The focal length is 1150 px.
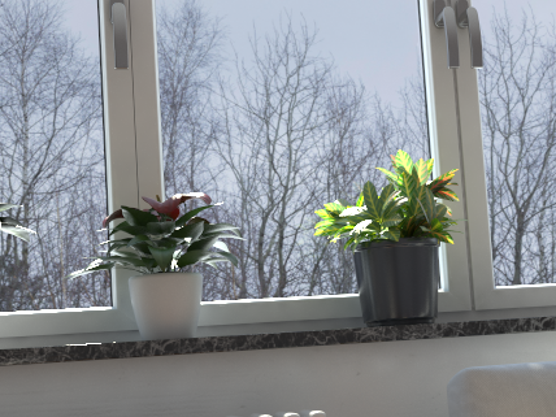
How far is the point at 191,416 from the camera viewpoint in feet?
7.52

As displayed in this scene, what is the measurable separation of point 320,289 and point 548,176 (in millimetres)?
639

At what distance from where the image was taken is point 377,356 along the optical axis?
93.6 inches

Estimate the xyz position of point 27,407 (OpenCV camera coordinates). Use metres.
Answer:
(-0.48, 0.38, 2.24)

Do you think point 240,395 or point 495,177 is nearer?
point 240,395

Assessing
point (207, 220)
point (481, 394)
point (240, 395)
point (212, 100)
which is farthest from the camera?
point (212, 100)

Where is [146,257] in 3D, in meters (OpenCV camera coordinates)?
(-0.26, 0.10, 2.30)

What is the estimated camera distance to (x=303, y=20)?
8.94 ft

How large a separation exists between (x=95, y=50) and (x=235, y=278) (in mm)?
601

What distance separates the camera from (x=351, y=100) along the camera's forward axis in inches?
107

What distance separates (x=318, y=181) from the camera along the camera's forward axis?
2.67 meters

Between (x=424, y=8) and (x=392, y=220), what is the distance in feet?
2.11

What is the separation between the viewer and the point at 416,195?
8.08 ft

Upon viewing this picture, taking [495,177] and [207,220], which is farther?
[495,177]

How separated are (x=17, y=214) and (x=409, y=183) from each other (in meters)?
0.85

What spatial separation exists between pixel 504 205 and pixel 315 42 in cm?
60

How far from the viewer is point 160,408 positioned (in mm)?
2283

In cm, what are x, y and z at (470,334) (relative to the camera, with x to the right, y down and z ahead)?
(40, 26, 239)

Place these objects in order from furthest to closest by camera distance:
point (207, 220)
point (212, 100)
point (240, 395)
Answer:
1. point (212, 100)
2. point (207, 220)
3. point (240, 395)

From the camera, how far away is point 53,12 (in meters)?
2.62

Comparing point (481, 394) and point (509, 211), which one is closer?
point (481, 394)

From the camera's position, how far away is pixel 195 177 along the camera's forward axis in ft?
8.61

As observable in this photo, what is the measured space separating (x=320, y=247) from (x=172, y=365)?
52 cm
